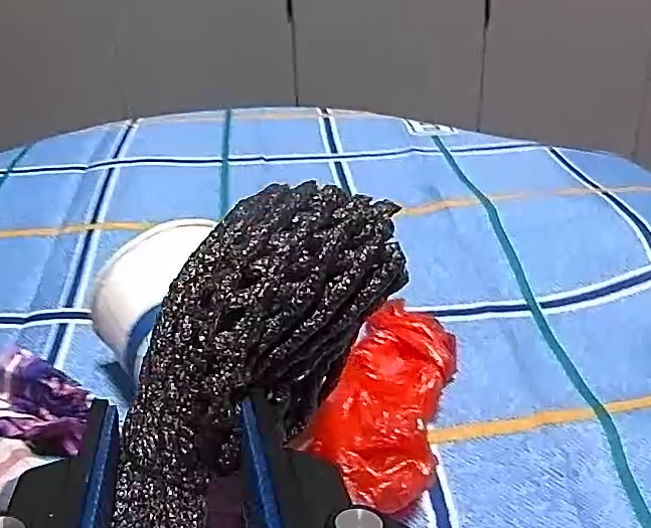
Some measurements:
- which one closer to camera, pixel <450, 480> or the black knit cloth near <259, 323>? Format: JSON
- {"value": "black knit cloth near <259, 323>"}
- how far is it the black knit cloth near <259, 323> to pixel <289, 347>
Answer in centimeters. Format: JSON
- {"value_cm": 0.8}
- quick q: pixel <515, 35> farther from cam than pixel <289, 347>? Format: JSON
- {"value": true}
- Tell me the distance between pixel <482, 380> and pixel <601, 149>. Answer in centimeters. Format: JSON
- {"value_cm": 133.5}
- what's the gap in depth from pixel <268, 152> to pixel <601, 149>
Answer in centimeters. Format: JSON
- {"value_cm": 96.9}
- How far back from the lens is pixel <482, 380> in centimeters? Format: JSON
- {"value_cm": 26.0}
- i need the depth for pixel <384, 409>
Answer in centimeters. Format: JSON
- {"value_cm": 20.4}
